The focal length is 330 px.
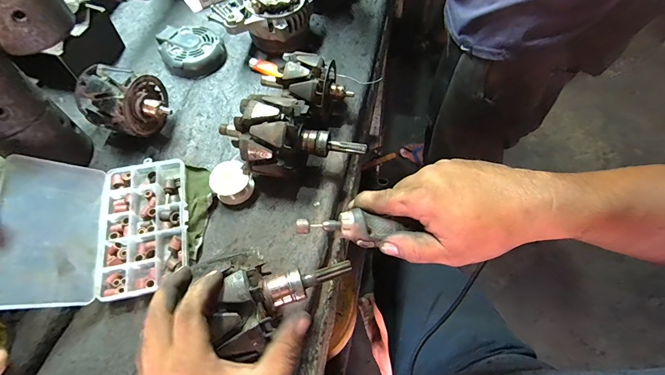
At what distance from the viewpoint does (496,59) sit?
0.55 metres

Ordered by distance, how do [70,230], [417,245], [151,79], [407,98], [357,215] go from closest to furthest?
[417,245] → [357,215] → [70,230] → [151,79] → [407,98]

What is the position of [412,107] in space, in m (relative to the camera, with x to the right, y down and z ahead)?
(0.402, -0.401, 1.664)

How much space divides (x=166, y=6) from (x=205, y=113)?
1.014ft

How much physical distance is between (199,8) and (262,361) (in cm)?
67.0

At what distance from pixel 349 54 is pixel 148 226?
42.7 cm

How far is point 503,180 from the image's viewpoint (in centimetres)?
28.4

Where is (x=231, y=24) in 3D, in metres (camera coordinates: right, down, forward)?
(-0.161, -0.258, 0.525)

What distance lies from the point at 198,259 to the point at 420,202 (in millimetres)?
291

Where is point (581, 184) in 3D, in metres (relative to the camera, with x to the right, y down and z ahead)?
(0.209, -0.002, 0.279)

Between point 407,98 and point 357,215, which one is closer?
point 357,215

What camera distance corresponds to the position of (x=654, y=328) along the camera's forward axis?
3.283 feet

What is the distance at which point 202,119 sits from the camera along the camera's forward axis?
0.53 metres

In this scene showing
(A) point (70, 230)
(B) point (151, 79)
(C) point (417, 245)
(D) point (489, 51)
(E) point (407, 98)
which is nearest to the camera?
(C) point (417, 245)

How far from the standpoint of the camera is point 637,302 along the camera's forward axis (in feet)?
3.33

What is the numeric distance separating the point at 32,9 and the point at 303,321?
42.2cm

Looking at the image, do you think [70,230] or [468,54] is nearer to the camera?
[70,230]

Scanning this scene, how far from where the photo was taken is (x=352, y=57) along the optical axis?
59.1cm

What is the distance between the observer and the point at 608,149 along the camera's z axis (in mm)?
1441

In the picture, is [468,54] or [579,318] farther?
[579,318]

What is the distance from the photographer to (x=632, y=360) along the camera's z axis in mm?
1022

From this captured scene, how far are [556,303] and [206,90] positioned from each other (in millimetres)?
1245

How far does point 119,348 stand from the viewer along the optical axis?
372 millimetres
